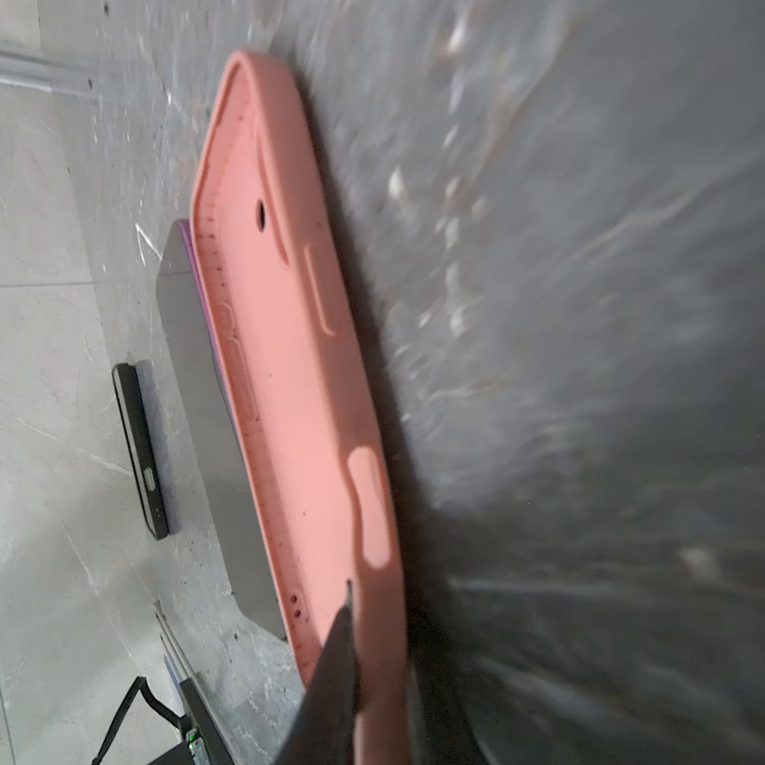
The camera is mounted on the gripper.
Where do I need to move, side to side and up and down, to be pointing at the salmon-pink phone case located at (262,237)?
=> Left by 3.1 centimetres / up by 6.8 centimetres.
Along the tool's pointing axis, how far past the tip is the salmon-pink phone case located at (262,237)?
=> About 5.8 centimetres.
